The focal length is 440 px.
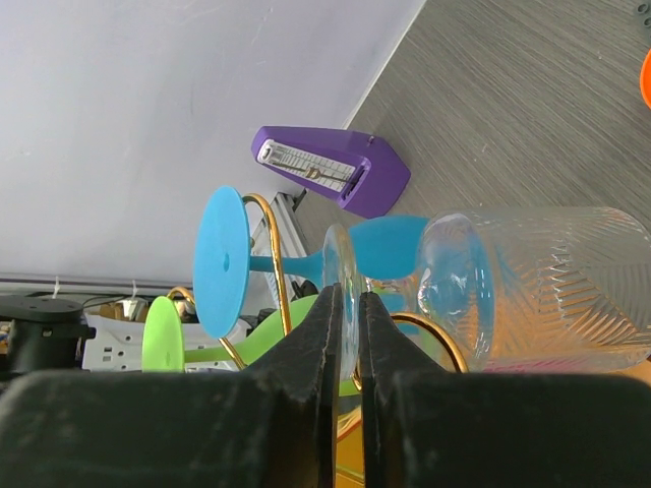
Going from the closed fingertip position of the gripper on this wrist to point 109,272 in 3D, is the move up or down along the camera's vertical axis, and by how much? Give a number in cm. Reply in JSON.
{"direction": "down", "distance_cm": 3.9}

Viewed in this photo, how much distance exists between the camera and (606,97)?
39.9 centimetres

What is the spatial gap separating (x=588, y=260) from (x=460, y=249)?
0.050 m

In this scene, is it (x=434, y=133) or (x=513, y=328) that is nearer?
(x=513, y=328)

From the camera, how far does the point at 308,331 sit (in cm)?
9.9

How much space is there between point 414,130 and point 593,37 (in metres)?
0.242

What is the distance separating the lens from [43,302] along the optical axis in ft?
1.693

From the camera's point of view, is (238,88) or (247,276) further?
(238,88)

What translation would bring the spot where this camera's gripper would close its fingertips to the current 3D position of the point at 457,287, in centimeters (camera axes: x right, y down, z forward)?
(3.8, -0.2, 0.6)

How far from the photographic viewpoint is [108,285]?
2.921 ft

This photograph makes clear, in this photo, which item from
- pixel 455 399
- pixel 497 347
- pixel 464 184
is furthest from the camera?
pixel 464 184

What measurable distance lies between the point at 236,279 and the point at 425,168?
0.424 meters

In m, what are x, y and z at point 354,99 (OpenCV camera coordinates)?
(0.052, -0.254, 0.771)

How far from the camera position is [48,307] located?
19.55 inches

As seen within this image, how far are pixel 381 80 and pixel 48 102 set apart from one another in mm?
470

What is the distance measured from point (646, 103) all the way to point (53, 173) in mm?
778

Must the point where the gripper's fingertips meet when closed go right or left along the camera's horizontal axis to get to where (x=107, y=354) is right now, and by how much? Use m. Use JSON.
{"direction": "left", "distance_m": 0.247}

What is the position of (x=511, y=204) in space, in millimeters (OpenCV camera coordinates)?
(206, -43, 471)

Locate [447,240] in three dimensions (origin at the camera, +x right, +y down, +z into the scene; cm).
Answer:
(4.7, -0.1, 16.5)

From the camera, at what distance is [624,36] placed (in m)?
0.392

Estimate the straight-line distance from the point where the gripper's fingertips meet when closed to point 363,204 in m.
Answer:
0.471

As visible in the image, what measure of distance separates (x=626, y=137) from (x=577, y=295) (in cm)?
31.5

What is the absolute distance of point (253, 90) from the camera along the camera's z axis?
0.711 meters

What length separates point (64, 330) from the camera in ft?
1.616

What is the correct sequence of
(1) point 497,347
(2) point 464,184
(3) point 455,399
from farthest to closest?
1. (2) point 464,184
2. (1) point 497,347
3. (3) point 455,399

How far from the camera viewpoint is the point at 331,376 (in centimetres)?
7.6

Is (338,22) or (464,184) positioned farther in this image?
(338,22)
